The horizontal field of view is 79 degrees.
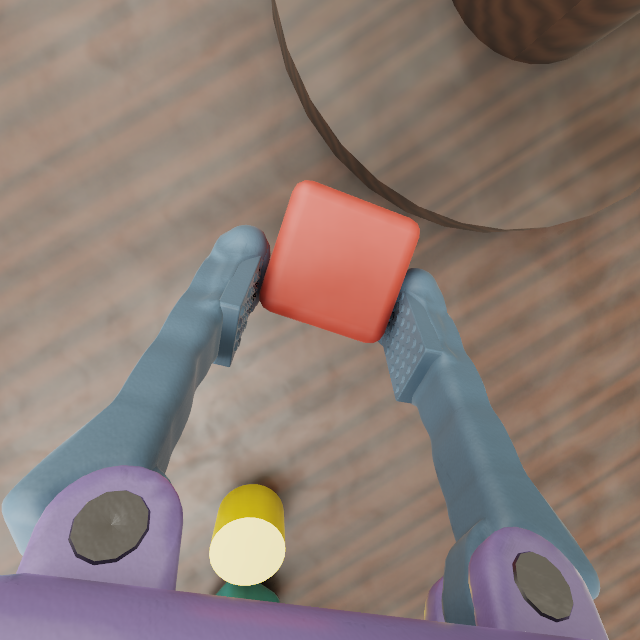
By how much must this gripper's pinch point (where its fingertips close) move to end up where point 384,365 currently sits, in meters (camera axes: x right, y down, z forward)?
(0.045, 0.045, 0.147)

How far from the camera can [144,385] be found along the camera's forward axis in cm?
7.2

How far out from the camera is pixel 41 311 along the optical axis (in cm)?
25.0

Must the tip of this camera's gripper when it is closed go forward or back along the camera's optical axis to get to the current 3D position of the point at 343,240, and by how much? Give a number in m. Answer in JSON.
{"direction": "back", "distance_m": 0.019}

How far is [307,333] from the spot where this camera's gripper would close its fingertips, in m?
0.139

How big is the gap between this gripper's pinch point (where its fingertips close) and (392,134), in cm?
14.6

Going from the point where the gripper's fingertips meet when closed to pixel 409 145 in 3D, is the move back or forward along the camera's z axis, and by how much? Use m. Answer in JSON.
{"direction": "forward", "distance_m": 0.100}

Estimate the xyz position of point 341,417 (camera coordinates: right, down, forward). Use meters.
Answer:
(0.016, 0.071, 0.284)

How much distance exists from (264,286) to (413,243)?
4.7cm

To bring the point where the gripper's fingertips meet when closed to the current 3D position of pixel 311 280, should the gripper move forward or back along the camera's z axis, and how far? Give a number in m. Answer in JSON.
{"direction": "back", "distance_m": 0.019}

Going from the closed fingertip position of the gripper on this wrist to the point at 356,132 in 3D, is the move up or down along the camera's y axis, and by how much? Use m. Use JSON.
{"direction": "up", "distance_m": 0.100}

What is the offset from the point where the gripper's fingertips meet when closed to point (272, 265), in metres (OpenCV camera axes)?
(-0.016, -0.005, -0.019)

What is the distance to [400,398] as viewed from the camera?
0.114 metres

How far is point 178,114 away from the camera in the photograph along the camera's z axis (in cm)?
24.3

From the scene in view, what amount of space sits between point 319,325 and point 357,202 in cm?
3.9

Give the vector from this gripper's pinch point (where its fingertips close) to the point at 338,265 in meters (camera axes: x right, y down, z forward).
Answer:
(0.003, -0.005, -0.018)

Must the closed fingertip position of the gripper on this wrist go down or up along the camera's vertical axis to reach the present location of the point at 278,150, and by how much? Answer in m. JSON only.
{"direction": "up", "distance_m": 0.099}

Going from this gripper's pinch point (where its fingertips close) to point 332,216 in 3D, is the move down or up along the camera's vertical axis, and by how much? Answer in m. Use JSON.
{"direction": "up", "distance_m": 0.019}

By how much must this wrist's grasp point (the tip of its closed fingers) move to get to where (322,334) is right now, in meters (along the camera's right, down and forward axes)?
(0.000, 0.022, 0.138)

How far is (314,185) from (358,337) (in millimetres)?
48
